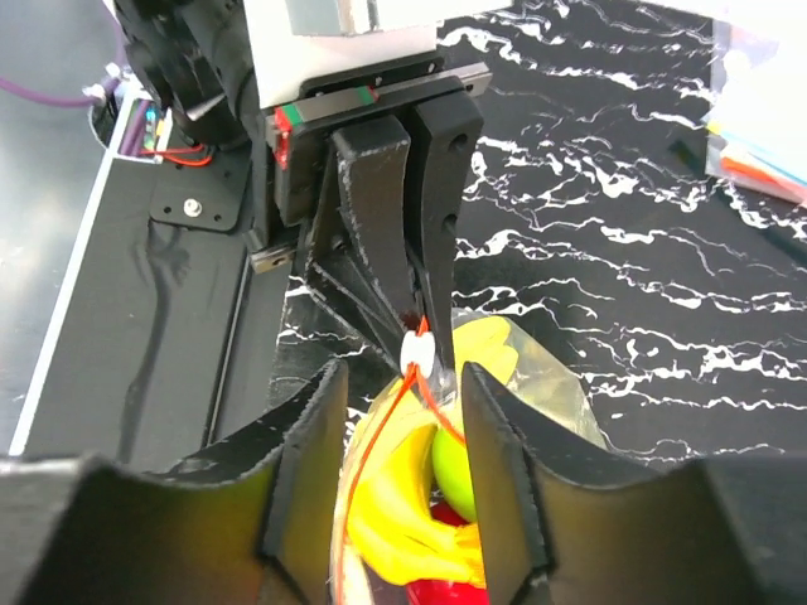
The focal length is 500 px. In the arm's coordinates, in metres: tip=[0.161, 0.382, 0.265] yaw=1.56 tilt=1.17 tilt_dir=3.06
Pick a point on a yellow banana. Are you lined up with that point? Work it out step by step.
Yellow banana: at (404, 503)
Spot straight below the gripper: (353, 424)
Error right in the picture ≈ 0.021 m
Error up in the picture ≈ -0.048 m
Picture right, in the arm's axes = (cos(yaw), sin(yaw)) = (cos(1.56), sin(1.56)) = (0.011, 1.000)
Picture up, in the arm's axes = (-sin(yaw), cos(yaw)) = (-1.000, 0.011)
Move = error right × picture right + error up × picture up = 0.021 × (0.011, 1.000) + (-0.048) × (-1.000, 0.011) = (0.048, 0.020) m
New position = tip + move = (0.161, 0.382) + (0.048, 0.020) = (0.209, 0.402) m
Distance to move = √(0.048² + 0.020²) = 0.052 m
Lined up (within 0.02 m)? 0.052 ≥ 0.02, so no
